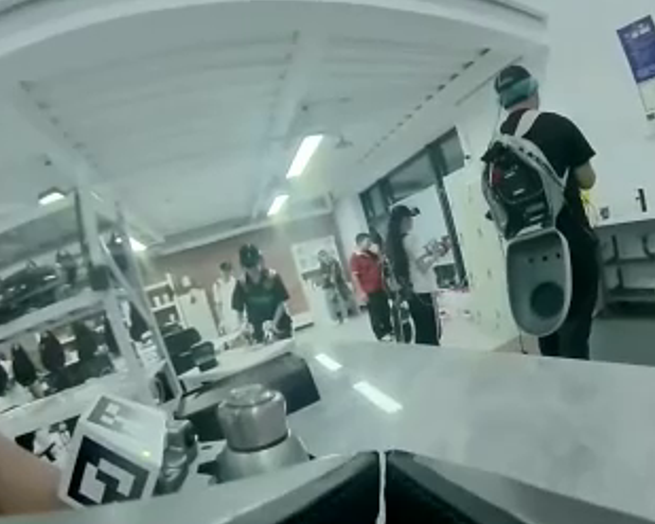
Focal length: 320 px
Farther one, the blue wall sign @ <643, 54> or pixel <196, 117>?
Pixel <196, 117>

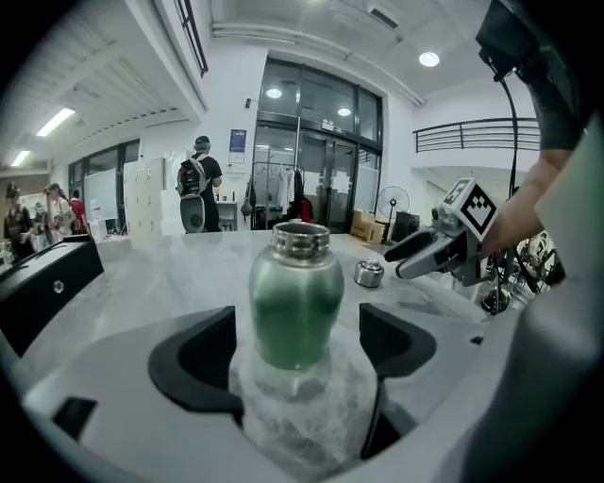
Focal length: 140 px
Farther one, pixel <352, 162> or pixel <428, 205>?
Pixel <428, 205>

